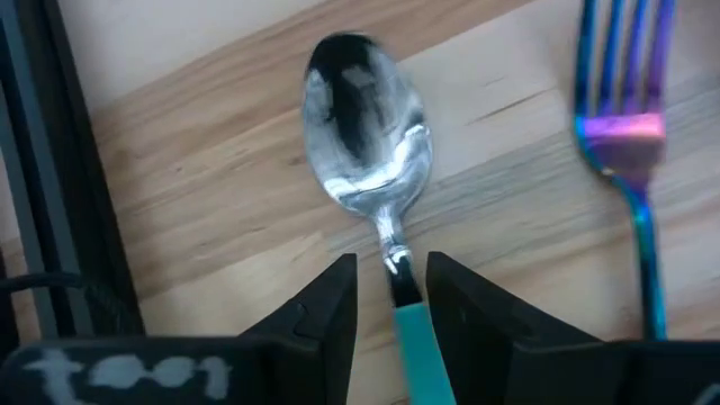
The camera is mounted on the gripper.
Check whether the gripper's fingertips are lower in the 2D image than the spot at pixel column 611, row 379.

no

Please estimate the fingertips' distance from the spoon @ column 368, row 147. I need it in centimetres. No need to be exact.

4

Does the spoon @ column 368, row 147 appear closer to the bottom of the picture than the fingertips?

no

